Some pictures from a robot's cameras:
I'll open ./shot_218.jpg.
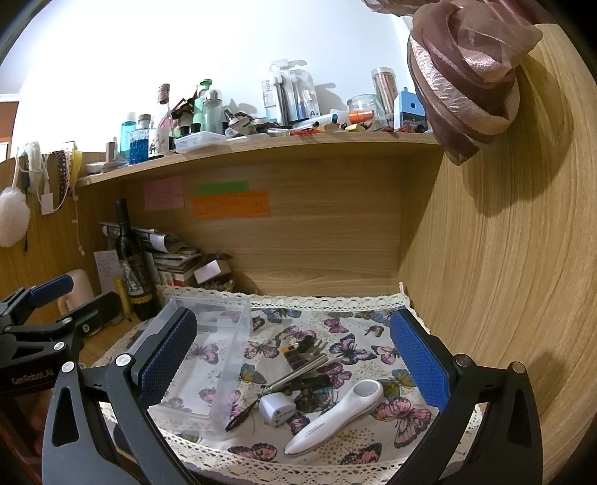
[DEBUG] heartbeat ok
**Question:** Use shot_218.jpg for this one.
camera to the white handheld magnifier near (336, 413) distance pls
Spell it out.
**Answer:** twenty-one centimetres

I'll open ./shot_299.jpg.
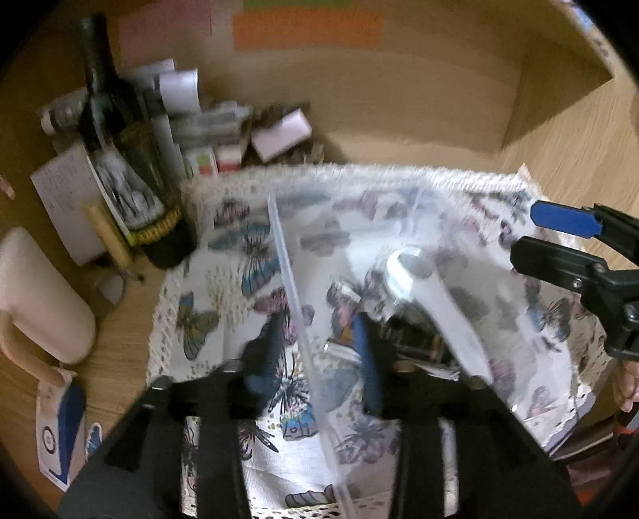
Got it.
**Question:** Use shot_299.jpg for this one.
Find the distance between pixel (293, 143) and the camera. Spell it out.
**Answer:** twenty-nine centimetres

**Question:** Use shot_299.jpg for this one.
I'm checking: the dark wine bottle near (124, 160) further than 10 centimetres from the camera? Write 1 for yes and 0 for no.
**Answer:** 1

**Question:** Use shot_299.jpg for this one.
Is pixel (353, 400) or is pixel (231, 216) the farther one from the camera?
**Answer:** pixel (231, 216)

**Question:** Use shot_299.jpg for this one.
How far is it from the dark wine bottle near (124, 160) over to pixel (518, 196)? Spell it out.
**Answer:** fifty-nine centimetres

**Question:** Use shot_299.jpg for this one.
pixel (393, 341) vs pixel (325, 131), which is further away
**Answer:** pixel (325, 131)

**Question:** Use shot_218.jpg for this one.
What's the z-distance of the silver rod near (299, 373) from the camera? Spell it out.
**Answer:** thirty centimetres

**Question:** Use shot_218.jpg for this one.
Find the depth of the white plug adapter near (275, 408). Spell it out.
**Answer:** twenty-two centimetres

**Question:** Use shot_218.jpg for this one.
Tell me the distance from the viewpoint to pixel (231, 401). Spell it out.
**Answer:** twenty-six centimetres

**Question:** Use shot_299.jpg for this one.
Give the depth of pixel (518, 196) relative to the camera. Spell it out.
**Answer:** thirty-five centimetres

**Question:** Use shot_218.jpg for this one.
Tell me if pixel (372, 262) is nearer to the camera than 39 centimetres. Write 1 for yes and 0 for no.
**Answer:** 0

